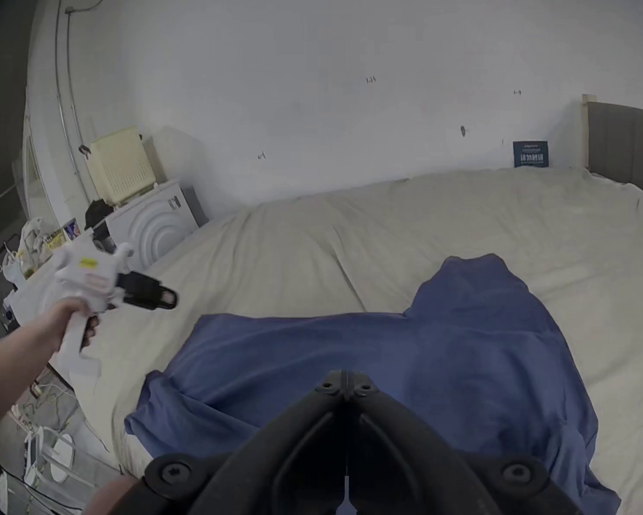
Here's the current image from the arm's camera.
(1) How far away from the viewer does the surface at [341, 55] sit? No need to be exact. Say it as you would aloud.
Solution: Eighty-three centimetres.
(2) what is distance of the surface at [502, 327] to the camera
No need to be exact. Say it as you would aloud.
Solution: Twenty-three centimetres.
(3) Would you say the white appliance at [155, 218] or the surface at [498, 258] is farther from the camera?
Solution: The white appliance at [155, 218].
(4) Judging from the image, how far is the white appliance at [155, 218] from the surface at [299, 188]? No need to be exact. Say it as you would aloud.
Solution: Eighty-five centimetres.
